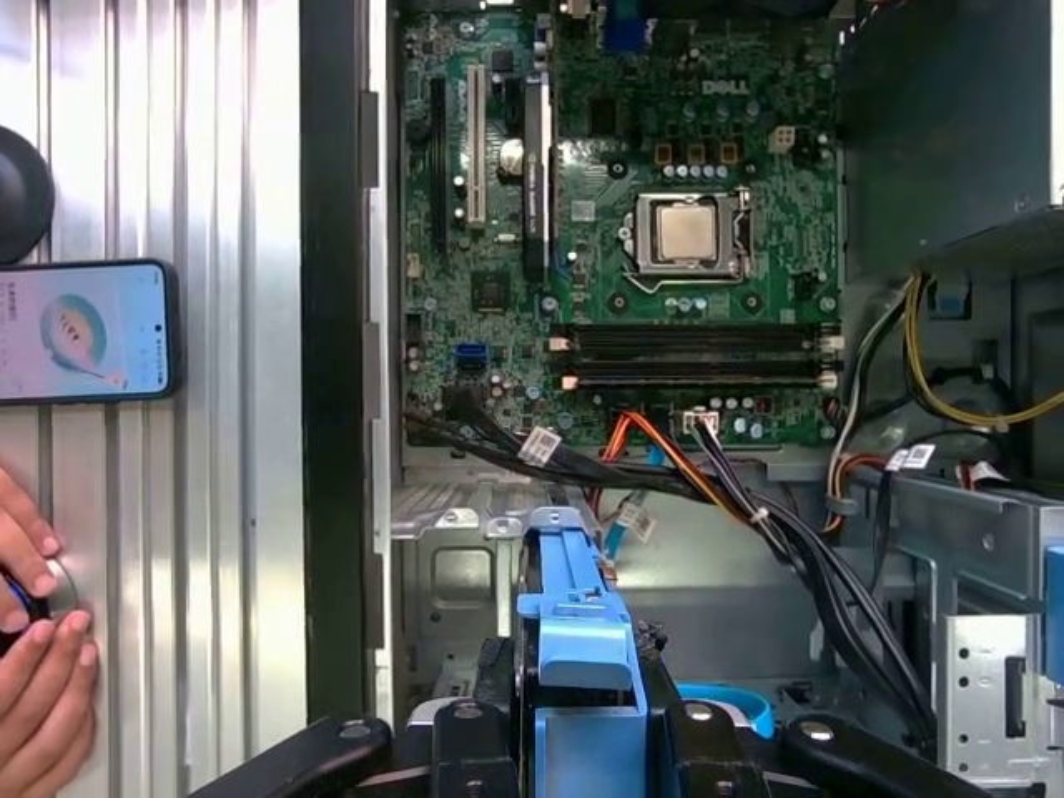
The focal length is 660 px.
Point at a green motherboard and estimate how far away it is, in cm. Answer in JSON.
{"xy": [685, 190], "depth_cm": 36.6}
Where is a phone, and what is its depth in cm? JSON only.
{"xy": [87, 328], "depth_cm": 36.8}
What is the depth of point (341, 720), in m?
0.105
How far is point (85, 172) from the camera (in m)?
0.379
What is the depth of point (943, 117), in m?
0.288
